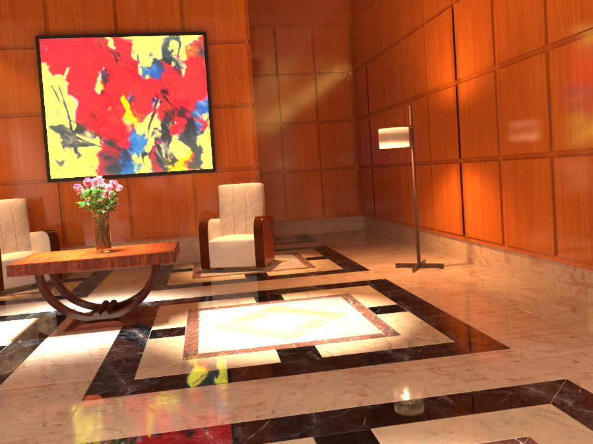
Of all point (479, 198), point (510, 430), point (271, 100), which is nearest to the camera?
point (510, 430)

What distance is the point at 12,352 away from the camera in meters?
3.88

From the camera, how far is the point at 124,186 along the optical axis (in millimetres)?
7201

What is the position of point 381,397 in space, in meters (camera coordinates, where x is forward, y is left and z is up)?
(2.72, -0.39, -0.81)

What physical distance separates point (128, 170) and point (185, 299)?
2.56m

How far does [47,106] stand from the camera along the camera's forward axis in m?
6.93

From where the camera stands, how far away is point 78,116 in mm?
6993

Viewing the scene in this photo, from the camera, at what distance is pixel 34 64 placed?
693 centimetres

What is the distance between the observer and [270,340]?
12.3ft

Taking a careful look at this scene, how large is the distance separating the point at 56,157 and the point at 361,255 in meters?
3.84

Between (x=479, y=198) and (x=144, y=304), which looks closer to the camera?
(x=144, y=304)

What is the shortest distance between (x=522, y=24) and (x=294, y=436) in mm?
3781

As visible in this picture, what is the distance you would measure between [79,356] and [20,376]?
0.39 metres

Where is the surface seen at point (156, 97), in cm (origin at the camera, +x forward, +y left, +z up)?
(712, 171, 153)

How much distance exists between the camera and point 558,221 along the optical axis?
14.4ft

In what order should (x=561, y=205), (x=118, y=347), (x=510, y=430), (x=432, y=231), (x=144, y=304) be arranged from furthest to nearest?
(x=432, y=231) > (x=144, y=304) > (x=561, y=205) > (x=118, y=347) > (x=510, y=430)

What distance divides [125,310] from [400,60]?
4.85 meters

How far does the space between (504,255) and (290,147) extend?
5024mm

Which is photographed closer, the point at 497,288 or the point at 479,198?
the point at 497,288

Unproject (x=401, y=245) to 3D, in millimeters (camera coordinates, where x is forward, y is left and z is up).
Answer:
(7761, -1392, -309)

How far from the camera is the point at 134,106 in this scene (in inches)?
279

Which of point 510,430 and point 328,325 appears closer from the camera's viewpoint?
point 510,430

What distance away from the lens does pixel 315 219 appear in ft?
32.4
